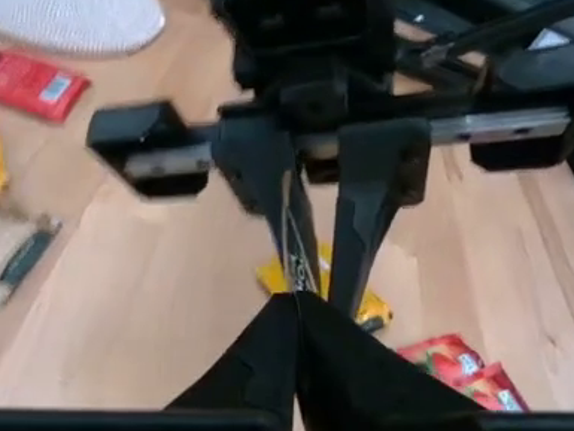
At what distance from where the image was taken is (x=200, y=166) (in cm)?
20.4

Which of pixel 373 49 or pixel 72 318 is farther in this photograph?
pixel 72 318

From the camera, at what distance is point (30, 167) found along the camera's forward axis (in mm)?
300

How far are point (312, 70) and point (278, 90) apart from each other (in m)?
0.014

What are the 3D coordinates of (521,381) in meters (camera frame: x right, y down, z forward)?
(0.157, 0.112, 0.333)

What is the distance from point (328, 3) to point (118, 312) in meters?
0.190

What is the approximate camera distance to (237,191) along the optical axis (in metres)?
0.193

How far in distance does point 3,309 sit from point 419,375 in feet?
0.762

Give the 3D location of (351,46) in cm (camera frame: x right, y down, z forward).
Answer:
(2.2, -5.9, 17.4)

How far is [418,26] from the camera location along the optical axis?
70.6 cm

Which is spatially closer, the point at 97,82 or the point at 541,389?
the point at 541,389

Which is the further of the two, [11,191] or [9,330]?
[11,191]

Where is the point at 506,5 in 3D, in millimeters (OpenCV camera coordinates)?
(346, -334, 801)

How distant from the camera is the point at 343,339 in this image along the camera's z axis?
79 mm

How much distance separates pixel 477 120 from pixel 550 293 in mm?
298

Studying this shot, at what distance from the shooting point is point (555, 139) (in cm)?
18.6

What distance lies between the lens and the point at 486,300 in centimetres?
37.8

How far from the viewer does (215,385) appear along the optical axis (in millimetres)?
62

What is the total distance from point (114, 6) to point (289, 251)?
40.1 centimetres

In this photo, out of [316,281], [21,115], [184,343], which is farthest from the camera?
[21,115]

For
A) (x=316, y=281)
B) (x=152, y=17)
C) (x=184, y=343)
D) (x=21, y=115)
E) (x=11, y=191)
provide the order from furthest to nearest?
(x=152, y=17)
(x=21, y=115)
(x=11, y=191)
(x=184, y=343)
(x=316, y=281)

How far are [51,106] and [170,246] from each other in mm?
143

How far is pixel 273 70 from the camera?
178mm
